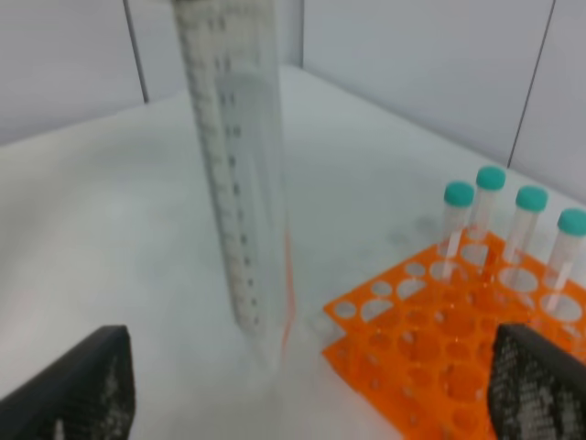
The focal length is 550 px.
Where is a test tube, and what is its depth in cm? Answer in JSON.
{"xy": [532, 197], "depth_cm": 40.5}
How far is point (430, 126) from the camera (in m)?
0.735
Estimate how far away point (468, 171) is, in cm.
66.4
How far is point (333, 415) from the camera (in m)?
0.396
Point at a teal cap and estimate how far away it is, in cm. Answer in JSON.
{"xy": [459, 194], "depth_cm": 41.2}
